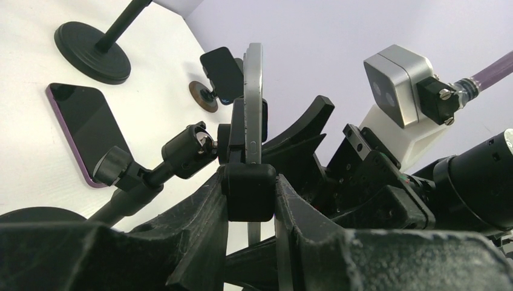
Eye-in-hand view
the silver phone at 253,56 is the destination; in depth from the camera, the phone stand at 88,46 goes closer
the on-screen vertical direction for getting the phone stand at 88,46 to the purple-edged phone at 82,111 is down
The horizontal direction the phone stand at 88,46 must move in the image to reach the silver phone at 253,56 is right.
